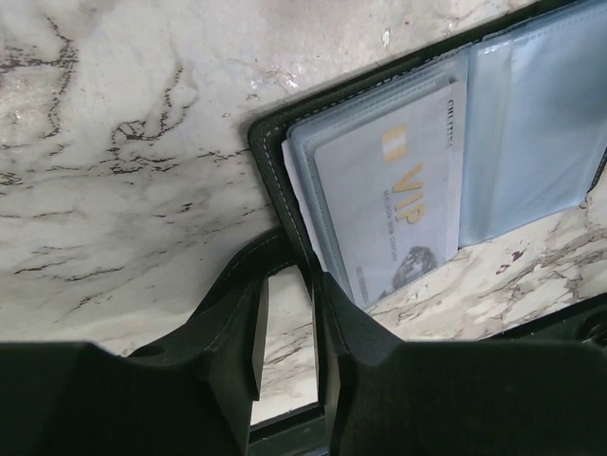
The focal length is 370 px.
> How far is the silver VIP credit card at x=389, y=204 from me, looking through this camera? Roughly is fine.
13 centimetres.
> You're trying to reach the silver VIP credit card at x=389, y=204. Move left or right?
Right.
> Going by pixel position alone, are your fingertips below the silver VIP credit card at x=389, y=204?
Yes.
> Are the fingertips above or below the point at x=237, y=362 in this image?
Above.
